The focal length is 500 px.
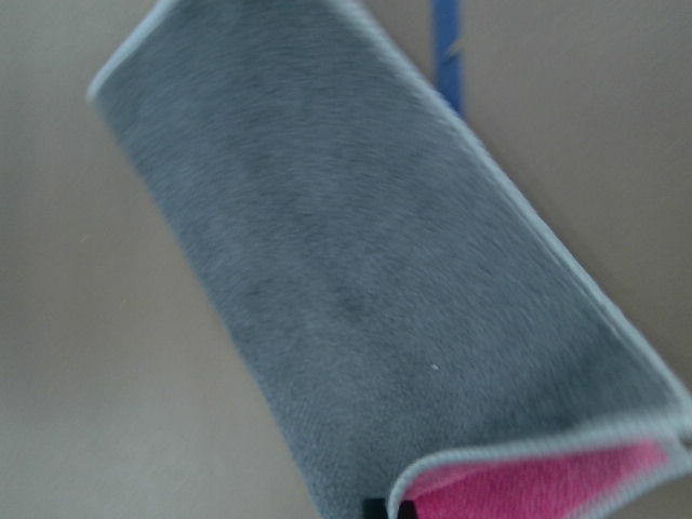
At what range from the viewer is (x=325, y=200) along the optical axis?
0.201 m

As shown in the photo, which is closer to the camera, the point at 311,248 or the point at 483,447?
the point at 483,447

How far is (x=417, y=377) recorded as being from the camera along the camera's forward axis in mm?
188

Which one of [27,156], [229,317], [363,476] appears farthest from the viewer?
[27,156]

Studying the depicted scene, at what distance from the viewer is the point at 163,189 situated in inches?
9.02

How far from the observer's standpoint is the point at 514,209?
17.5cm

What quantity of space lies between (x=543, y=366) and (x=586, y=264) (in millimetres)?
38

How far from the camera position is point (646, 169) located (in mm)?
160

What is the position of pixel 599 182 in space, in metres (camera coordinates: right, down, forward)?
(0.084, -0.025, 0.165)

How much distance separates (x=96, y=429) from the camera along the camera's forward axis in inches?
10.28

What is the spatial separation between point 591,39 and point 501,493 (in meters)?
0.155

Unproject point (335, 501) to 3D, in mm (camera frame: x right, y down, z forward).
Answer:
(-4, 96, 197)

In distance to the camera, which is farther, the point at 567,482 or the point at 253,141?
the point at 253,141

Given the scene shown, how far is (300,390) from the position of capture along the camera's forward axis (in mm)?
207

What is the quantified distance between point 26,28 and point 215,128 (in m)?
0.131

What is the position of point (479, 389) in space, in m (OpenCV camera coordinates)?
(0.048, 0.047, 0.178)

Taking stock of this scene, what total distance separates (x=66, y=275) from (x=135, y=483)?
113mm

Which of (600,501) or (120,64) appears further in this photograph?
(120,64)

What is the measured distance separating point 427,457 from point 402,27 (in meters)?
0.158

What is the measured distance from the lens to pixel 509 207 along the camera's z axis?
0.576ft

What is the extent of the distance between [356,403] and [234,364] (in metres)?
0.063

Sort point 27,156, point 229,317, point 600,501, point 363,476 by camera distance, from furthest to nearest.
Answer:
point 27,156 → point 229,317 → point 363,476 → point 600,501

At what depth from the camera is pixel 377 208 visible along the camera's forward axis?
0.634 ft
